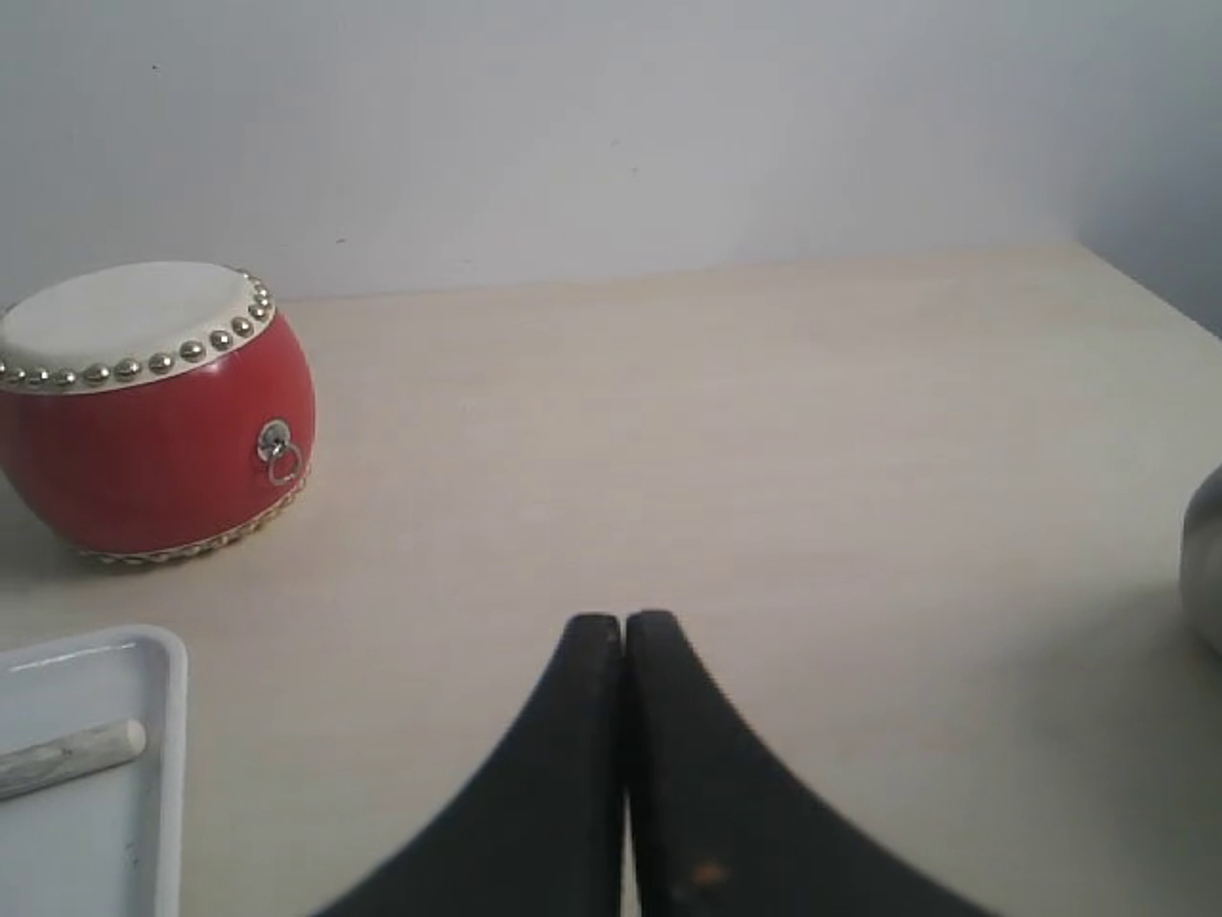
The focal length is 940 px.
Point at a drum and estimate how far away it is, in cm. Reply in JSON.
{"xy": [151, 409], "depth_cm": 37.8}
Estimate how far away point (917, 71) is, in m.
0.614
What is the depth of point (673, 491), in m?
0.454
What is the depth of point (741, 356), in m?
0.567
